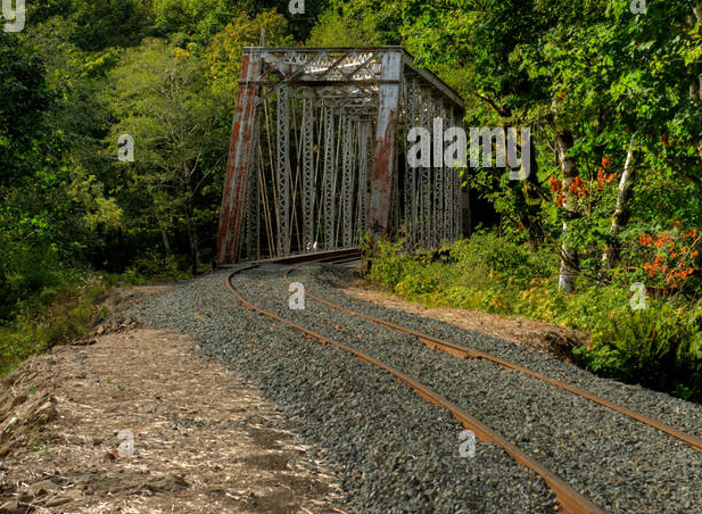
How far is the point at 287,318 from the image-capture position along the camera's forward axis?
46.0ft

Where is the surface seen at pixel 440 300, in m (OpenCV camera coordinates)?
(1.77, 0.85, 17.92)

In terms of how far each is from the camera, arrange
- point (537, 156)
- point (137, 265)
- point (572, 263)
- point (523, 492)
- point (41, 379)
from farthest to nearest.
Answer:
point (137, 265), point (537, 156), point (572, 263), point (41, 379), point (523, 492)

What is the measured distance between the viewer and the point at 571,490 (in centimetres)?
599

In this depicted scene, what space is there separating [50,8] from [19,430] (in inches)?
1552

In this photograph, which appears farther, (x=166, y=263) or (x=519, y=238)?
(x=166, y=263)

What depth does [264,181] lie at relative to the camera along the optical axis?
29176mm

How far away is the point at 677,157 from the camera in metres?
11.6

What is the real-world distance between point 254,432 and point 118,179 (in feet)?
72.6

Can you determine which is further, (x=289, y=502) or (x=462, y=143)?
(x=462, y=143)

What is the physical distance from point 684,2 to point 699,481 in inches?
259

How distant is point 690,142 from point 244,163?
619 inches

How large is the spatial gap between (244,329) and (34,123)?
896 cm

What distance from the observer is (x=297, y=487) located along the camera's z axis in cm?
684

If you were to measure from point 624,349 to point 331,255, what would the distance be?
16747 millimetres

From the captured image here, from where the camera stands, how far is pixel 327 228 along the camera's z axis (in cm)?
2960

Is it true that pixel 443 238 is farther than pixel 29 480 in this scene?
Yes

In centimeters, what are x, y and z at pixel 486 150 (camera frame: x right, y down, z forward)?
(291, -228, 1950)

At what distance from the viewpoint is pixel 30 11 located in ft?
114

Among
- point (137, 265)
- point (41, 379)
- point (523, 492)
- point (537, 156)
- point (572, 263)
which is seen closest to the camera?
point (523, 492)

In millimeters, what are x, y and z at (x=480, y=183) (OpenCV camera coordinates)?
(2934, -1655, 20528)

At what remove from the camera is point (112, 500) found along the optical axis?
6390mm

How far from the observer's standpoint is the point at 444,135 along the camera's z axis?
104 feet
